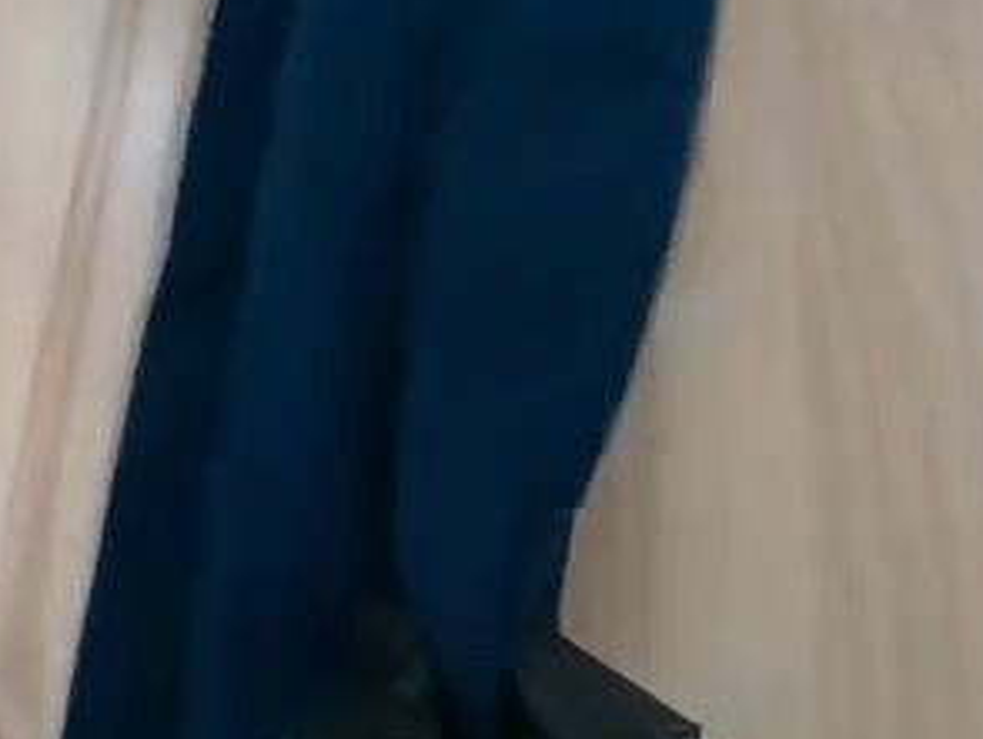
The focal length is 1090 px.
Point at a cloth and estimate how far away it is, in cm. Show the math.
Position in the image: (463, 11)
Edge pixels: (149, 321), (606, 424)
Span in the image = √((606 − 149)² + (424 − 321)²) = 468 px
Physical span ≈ 5.7 cm
Distance = focal length × physical span / span in the image = 1090 × 5.7 / 468 = 13.3 cm
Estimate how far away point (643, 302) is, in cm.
13.5
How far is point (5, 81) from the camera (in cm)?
14.2
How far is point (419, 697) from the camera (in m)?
0.083
